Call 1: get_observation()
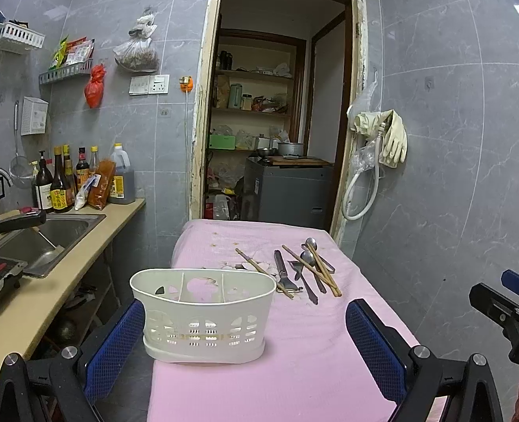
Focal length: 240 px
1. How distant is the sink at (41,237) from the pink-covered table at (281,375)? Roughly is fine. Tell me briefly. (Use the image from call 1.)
I'd say 0.92 meters.
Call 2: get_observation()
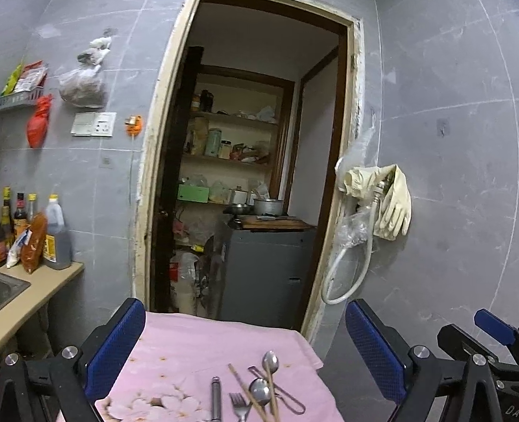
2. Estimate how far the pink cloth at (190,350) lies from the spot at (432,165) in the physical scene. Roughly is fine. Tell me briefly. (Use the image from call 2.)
Best guess: 0.82 meters.
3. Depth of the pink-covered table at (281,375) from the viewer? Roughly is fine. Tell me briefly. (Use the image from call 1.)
I'd say 0.29 meters.
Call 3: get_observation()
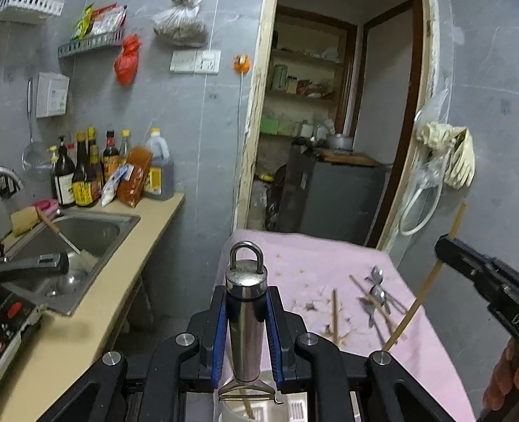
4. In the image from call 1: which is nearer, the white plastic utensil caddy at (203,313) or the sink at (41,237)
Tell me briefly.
It looks like the white plastic utensil caddy is nearer.
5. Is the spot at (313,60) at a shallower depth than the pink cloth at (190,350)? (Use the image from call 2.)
No
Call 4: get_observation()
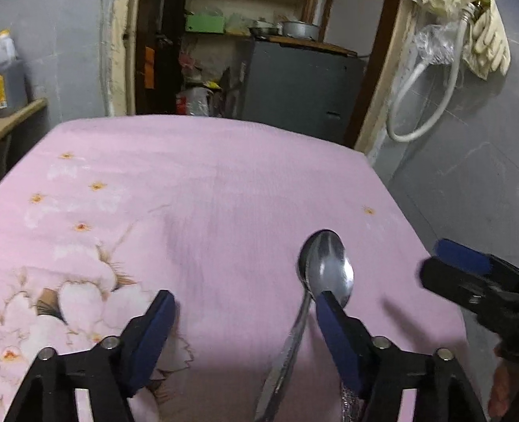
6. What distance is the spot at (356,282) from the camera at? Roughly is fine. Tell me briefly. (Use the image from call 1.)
The spot at (356,282) sits about 0.55 meters away.
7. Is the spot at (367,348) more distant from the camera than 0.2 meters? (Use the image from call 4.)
No
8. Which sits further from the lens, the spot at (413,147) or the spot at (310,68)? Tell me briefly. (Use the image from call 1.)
The spot at (310,68) is the more distant one.
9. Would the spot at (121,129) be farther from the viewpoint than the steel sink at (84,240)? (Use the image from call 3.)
Yes
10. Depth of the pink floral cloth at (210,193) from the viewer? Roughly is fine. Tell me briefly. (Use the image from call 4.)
Somewhere near 0.20 meters.
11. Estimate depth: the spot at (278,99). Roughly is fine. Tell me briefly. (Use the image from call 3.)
About 2.01 meters.
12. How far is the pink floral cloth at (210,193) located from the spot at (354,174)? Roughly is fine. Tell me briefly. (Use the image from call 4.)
Roughly 0.19 meters in a straight line.
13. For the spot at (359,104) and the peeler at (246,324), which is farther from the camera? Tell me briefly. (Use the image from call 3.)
The spot at (359,104) is further away.
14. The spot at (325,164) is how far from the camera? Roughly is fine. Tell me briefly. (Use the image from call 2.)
The depth is 1.38 meters.
